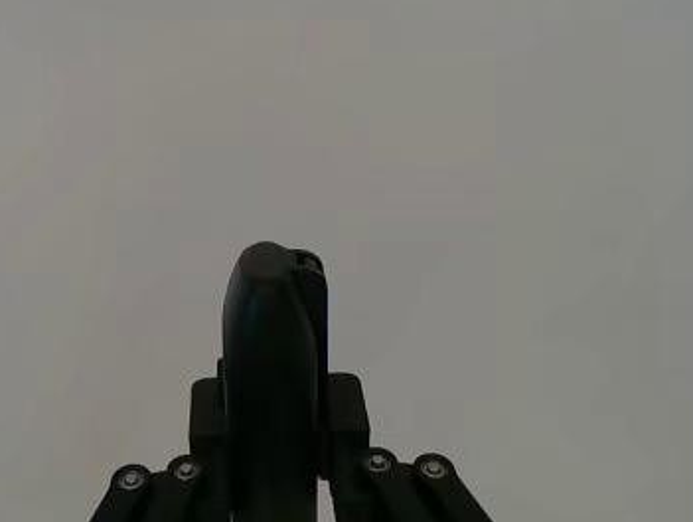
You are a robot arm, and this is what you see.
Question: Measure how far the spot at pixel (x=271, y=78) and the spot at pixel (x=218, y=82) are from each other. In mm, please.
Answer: 43 mm

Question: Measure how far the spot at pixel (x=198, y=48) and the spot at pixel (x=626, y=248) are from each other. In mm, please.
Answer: 308 mm

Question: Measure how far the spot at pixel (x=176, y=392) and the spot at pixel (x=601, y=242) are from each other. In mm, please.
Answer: 354 mm

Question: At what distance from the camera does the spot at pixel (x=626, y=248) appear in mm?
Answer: 469 mm

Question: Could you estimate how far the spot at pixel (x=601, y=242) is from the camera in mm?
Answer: 472 mm

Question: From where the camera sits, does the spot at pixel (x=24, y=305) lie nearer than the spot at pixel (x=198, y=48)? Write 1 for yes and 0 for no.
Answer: 0

